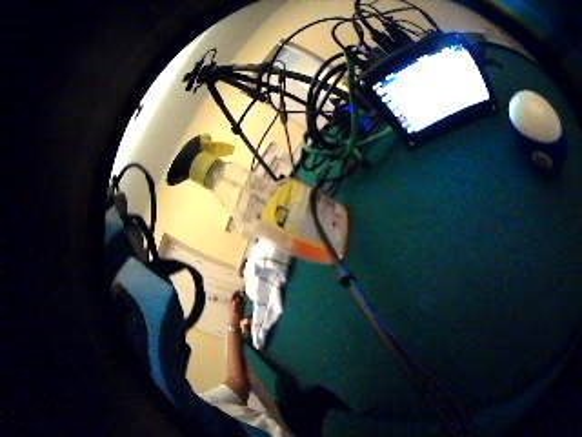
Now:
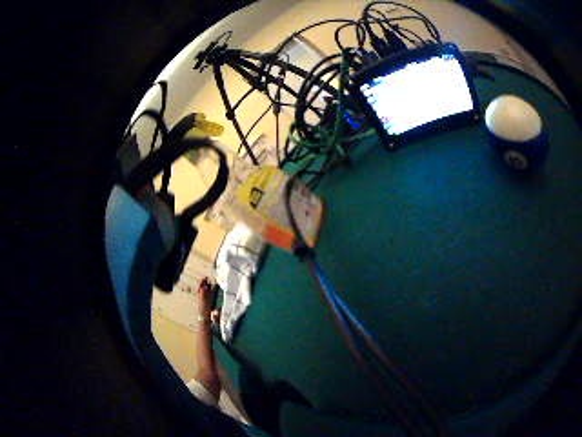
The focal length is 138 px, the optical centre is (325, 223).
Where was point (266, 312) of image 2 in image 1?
[298, 319]
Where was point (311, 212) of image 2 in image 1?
[338, 221]
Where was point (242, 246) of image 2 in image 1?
[270, 259]
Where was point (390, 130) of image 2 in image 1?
[409, 128]
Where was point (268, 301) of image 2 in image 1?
[299, 309]
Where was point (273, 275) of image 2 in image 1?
[302, 283]
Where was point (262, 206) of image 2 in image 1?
[289, 224]
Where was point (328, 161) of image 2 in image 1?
[345, 165]
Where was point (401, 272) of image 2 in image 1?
[433, 274]
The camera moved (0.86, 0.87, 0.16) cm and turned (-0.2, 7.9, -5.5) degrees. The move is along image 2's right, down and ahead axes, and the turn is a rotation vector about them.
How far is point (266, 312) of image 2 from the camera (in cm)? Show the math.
Match in image 1: (298, 319)
Lens distortion: too large to triangulate
Estimated depth ≈ 17.2 cm
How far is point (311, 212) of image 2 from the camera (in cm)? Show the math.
Match in image 1: (338, 221)
Lens distortion: small
Corrected for the turn = (338, 221) rotated by (0.2, -7.9, 5.5) degrees = (319, 221)
Shift in y = 221 − 212 = 9 px, too small to triangulate
Estimated depth ≈ 17.8 cm
